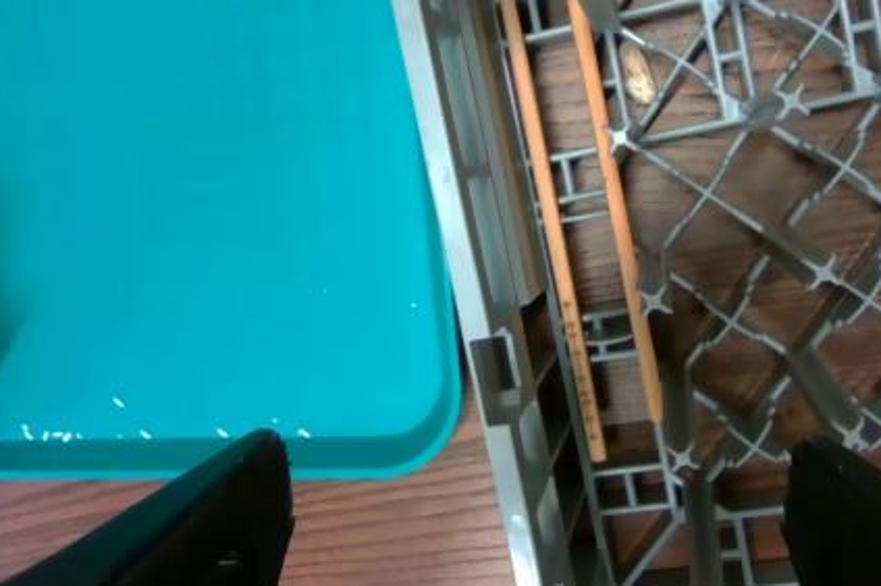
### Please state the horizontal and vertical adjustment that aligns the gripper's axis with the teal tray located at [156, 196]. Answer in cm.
left 19.8; down 6.1

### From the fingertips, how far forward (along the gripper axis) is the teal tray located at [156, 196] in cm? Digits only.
24.7

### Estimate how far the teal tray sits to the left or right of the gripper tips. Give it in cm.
left 19.8

